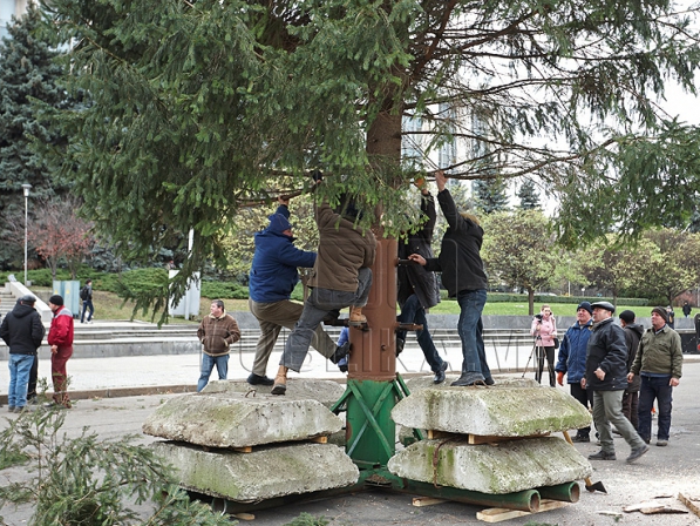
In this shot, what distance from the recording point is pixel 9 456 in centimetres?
518

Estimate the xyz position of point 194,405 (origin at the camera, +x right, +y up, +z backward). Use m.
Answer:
(-1.27, -1.16, -6.57)

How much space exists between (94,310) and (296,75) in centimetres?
3408

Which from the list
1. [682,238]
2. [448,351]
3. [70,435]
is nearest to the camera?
[70,435]

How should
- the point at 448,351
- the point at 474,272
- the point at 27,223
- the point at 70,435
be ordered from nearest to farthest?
the point at 474,272, the point at 70,435, the point at 448,351, the point at 27,223

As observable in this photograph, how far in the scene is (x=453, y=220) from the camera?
6.99 m

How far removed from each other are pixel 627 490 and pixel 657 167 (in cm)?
307

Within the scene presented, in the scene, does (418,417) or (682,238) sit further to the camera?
(682,238)

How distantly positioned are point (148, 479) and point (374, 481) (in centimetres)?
235

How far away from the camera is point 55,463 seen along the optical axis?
5.19 metres

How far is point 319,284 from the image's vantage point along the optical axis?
688 centimetres

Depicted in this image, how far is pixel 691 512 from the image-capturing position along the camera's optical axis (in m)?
6.57

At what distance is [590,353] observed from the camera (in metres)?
9.48

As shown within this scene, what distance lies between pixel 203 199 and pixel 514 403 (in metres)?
3.00

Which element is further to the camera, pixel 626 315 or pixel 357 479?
pixel 626 315

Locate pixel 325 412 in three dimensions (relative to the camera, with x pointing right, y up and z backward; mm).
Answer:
(-202, -1231, -6587)

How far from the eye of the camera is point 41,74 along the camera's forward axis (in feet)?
150

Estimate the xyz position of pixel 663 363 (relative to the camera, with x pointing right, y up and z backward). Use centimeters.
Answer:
(418, -134, -1052)

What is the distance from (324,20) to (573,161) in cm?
311

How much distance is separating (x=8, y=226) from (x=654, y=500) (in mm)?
42793

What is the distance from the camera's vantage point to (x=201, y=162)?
672 cm

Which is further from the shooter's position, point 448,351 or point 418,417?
point 448,351

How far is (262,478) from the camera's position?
597 centimetres
